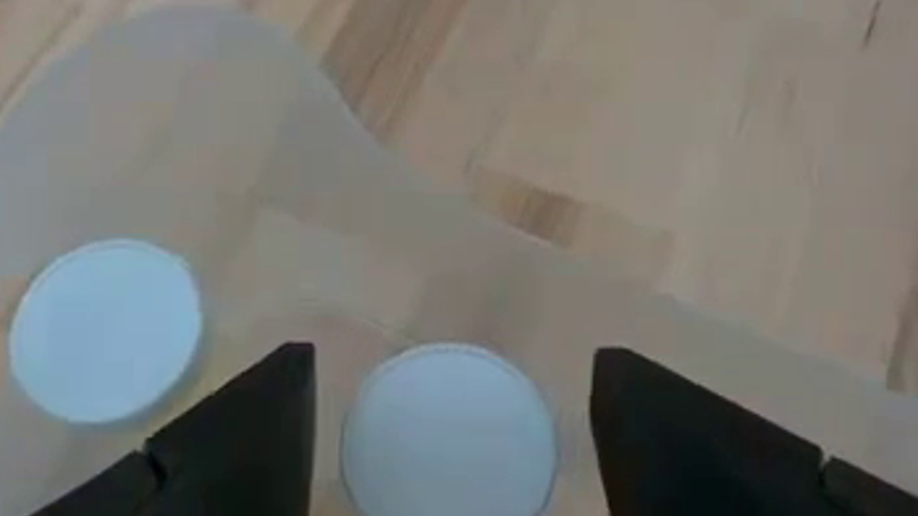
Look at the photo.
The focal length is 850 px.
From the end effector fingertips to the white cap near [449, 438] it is 0.7 inches.
